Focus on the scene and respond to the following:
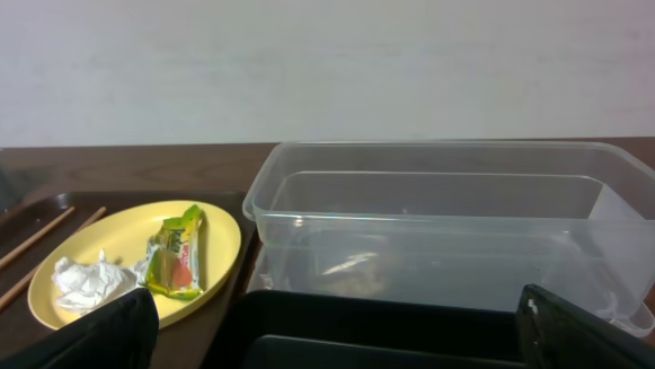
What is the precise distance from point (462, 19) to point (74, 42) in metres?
0.585

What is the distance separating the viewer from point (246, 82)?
1.904ft

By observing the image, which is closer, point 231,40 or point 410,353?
point 410,353

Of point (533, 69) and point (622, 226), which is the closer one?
point (622, 226)

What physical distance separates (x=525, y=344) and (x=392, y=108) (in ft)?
1.718

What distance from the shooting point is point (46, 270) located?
1.107 feet

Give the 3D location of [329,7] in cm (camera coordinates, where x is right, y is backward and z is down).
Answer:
(0.3, -51.8, -25.1)

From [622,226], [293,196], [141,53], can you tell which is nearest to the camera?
[622,226]

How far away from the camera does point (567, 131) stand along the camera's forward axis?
0.586 metres

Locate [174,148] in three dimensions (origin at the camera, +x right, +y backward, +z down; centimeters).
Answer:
(-26.3, -62.6, -6.2)

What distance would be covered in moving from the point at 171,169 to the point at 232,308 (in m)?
0.355

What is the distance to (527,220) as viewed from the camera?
0.801ft

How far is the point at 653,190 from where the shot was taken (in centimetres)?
27.2

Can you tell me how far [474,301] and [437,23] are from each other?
0.399 meters

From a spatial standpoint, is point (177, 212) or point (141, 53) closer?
point (177, 212)

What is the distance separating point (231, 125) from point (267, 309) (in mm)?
411

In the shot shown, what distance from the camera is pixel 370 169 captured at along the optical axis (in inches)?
14.42

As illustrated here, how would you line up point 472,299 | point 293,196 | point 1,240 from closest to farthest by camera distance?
point 472,299
point 293,196
point 1,240

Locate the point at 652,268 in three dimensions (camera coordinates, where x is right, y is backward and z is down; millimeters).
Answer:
(227, -252, 58)

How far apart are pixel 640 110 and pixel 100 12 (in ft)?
2.741

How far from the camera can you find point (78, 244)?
37.5 cm

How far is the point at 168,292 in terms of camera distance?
309 mm

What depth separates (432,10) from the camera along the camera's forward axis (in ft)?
1.677
